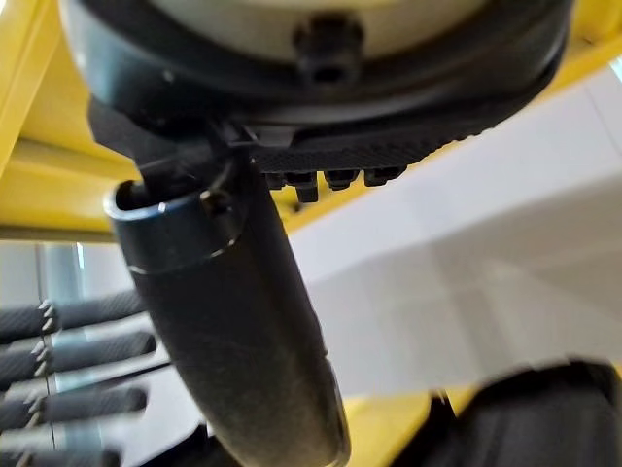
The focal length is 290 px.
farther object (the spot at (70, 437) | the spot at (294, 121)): The spot at (70, 437).
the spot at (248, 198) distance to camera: 2.5 in.
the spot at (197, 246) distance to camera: 2.4 in.
